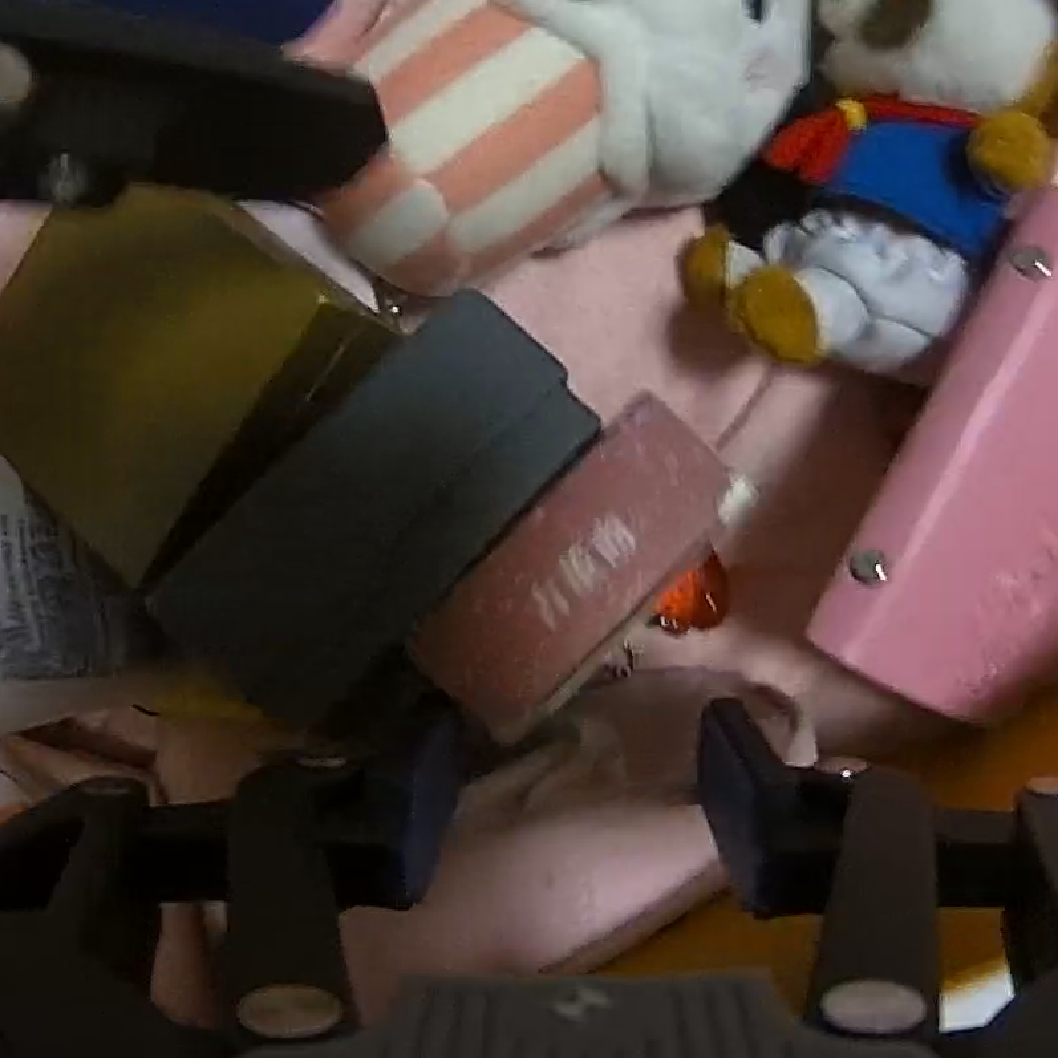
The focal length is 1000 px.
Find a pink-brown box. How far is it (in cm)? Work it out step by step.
Position in the image: (590, 578)
Endpoints: (522, 518), (636, 624)
Apparent span = sqrt((636 - 522)^2 + (624 - 518)^2) = 156 px
True span ≈ 2.4 cm
Distance from the camera = focal length * true span / apparent span = 1000 * 2.4 / 156 = 15.4 cm
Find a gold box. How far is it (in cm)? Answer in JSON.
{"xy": [151, 365], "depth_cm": 14.9}
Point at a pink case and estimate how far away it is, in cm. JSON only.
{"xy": [1028, 471], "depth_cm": 18.1}
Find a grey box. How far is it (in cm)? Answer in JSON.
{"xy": [377, 511], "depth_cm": 14.9}
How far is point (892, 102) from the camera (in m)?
0.183
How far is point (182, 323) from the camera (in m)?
0.148
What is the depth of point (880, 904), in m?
0.069
